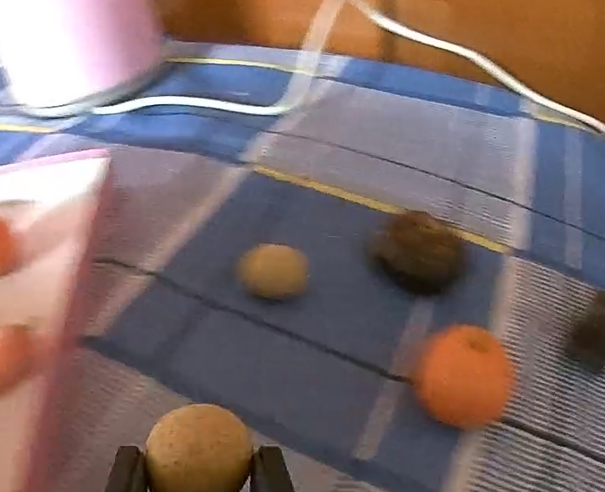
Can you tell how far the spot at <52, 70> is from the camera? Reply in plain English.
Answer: Maybe 37.6 centimetres.
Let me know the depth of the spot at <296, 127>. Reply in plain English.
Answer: Roughly 36.6 centimetres from the viewpoint.
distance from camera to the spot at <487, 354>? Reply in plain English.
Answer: That's 18.3 centimetres.
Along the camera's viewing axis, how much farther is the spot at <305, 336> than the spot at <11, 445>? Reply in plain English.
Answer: That's about 5.7 centimetres.
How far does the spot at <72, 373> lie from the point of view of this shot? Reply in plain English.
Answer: The camera is 20.1 centimetres from the spot at <72, 373>.
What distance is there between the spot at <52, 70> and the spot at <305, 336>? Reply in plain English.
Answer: Just about 31.7 centimetres.
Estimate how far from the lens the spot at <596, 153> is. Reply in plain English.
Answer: About 33.2 centimetres from the camera.
